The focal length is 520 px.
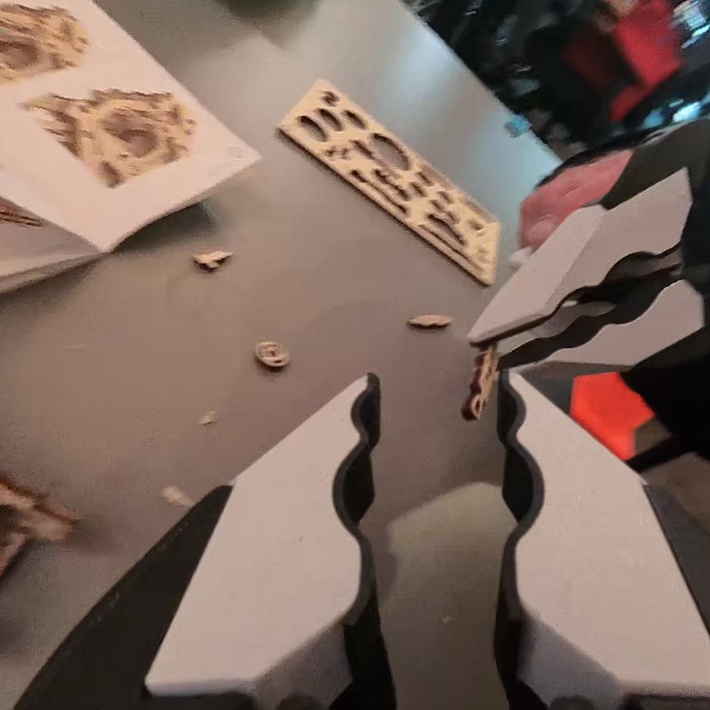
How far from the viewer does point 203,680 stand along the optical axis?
6.1 cm

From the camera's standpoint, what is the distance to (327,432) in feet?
0.357

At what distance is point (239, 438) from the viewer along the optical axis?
0.680ft

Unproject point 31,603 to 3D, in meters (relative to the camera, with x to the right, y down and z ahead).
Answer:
(-0.085, 0.070, 0.148)

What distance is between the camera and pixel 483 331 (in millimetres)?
179

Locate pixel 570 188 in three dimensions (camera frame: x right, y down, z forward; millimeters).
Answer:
(102, -73, 237)

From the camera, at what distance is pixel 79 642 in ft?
0.225

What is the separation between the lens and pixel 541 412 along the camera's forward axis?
10.7 centimetres

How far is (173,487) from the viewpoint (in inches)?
7.26

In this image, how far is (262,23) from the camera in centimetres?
41.2

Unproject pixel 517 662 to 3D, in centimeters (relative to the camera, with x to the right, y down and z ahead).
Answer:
(2.3, 4.4, 6.5)

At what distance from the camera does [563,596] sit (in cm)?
6.4
